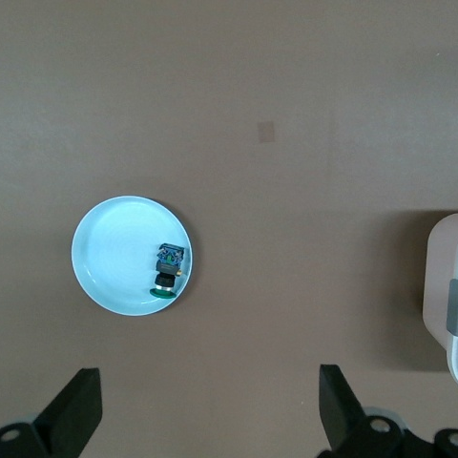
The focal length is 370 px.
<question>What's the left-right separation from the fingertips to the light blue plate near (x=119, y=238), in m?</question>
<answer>For the light blue plate near (x=119, y=238): 0.169 m left.</answer>
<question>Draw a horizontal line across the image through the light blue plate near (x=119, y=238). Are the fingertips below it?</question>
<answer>Yes.</answer>
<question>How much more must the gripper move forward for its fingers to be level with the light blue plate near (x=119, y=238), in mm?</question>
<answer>I'd say 407 mm.</answer>
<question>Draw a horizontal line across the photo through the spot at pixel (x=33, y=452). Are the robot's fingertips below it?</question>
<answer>No.</answer>
